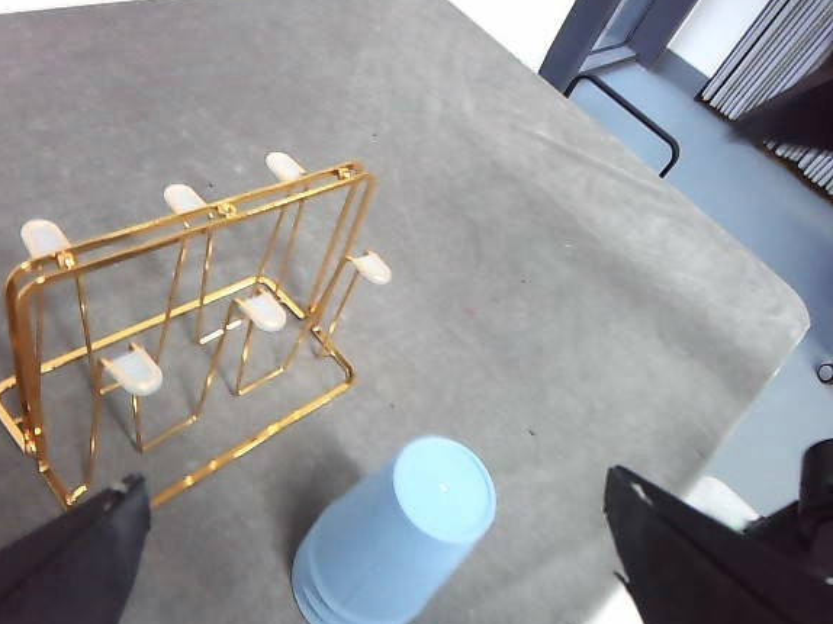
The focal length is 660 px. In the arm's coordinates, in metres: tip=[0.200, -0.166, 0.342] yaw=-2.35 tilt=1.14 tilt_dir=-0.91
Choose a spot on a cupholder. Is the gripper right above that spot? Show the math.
Cupholder: pixel (182, 324)
Where the gripper would land: below the image
Offset right in the image ≈ -0.079 m
Offset up in the image ≈ 0.303 m
Image right, in the arm's axes = (cos(yaw), sin(yaw)) = (cos(-2.35), sin(-2.35)) = (-0.703, -0.711)
Image up, in the arm's axes = (-sin(yaw), cos(yaw)) = (0.711, -0.703)
Move = offset right × image right + offset up × image up = -0.079 × (-0.703, -0.711) + 0.303 × (0.711, -0.703) = (0.271, -0.157) m
Target = tip + move = (0.200, -0.166) + (0.271, -0.157) = (0.471, -0.323) m
Distance to move = √(0.271² + (-0.157)²) = 0.313 m
Lined up (within 0.02 m)? 0.313 ≥ 0.02, so no
